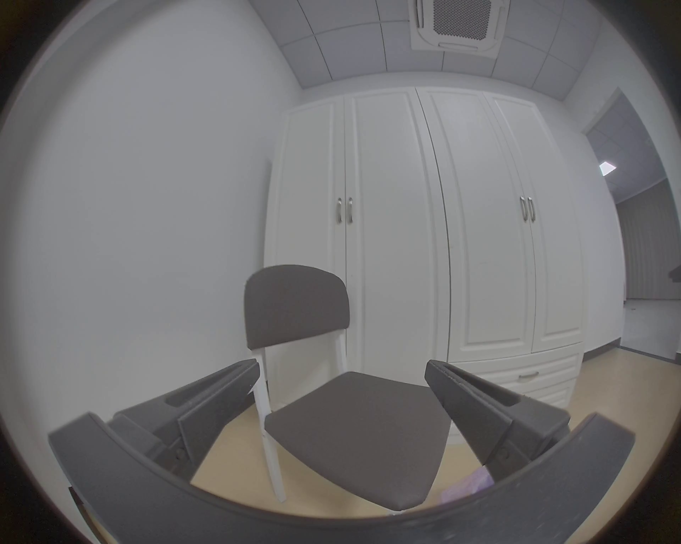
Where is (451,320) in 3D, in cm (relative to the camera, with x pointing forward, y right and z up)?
(61.3, 41.7, -18.0)

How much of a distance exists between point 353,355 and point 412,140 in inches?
38.01

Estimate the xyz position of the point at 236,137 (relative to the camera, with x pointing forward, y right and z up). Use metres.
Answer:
(0.826, -0.601, 0.785)

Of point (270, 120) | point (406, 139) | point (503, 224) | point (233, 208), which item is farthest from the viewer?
point (270, 120)

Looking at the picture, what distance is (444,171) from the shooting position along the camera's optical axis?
0.641 m

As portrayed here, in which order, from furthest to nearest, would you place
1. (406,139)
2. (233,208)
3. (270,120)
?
(270,120), (233,208), (406,139)

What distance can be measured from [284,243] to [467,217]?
775 millimetres

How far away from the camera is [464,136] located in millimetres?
617

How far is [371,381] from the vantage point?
1.744 ft

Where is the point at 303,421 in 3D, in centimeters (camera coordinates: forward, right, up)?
(33.8, -8.4, -33.7)

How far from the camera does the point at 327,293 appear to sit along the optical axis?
58.3cm

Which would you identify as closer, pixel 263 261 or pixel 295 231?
pixel 295 231

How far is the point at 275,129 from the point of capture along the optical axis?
3.648ft

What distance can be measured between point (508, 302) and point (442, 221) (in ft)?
1.375

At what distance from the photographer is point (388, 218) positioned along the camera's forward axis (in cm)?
69.5

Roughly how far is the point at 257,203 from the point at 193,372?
97.2 centimetres

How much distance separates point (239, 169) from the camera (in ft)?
2.889

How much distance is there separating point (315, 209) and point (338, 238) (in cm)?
17.5

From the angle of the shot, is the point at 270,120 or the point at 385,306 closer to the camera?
the point at 385,306

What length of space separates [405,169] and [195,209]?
3.025ft

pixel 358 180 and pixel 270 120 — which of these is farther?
pixel 270 120

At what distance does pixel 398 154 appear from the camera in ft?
2.278

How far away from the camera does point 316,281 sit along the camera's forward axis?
555 millimetres
